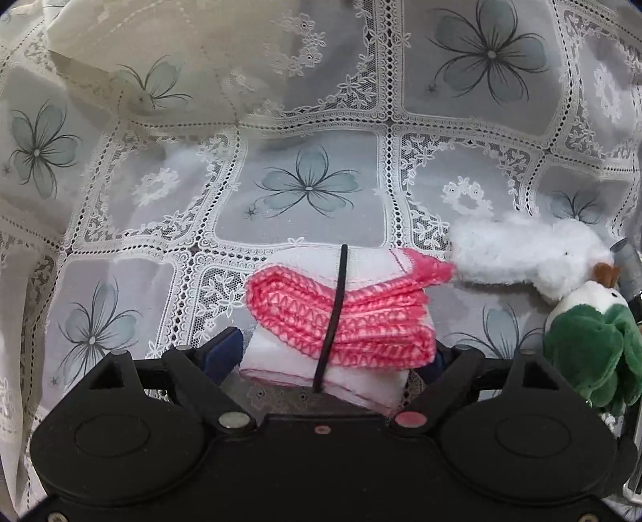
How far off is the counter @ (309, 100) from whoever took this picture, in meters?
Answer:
about 0.190 meters
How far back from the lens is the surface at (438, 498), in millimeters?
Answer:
about 36 millimeters
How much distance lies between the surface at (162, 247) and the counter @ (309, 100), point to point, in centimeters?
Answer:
about 14.3 centimeters
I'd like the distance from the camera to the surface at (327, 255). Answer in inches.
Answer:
about 4.3 inches
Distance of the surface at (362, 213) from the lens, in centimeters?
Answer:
about 19.3 centimeters
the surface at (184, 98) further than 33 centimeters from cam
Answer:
no
